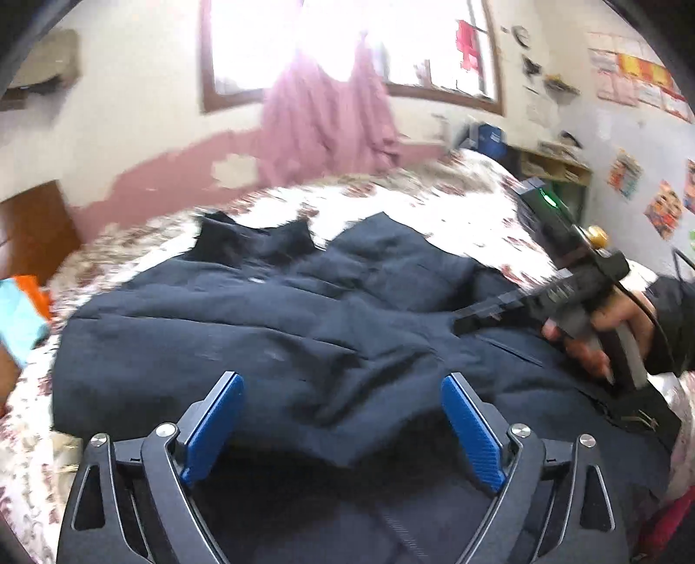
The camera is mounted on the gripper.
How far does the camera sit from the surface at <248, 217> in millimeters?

819

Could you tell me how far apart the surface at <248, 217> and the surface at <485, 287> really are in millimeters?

764

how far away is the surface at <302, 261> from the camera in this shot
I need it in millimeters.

423

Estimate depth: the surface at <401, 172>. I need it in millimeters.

1156

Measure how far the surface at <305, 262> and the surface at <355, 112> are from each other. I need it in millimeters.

1004

